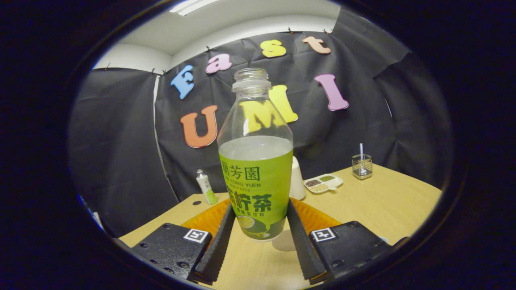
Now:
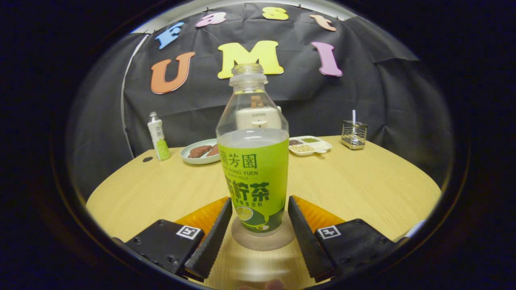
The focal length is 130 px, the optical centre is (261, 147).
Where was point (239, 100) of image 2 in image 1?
moved
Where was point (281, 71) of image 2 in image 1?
[296, 117]
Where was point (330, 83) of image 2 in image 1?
[340, 117]
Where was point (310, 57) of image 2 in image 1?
[317, 95]
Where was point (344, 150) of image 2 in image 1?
[354, 182]
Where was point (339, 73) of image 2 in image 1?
[346, 104]
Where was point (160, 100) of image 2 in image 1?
[197, 153]
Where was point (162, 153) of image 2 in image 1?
[211, 199]
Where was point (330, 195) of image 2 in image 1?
hidden
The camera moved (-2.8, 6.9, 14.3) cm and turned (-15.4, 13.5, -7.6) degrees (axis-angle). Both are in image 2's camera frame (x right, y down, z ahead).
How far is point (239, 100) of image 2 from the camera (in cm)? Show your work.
In image 1: it moved, so can't triangulate
Depth ~ 9.4 cm
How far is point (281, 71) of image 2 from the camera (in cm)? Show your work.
In image 1: (296, 117)
Lens distortion: too large to triangulate
Depth ~ 52.0 cm
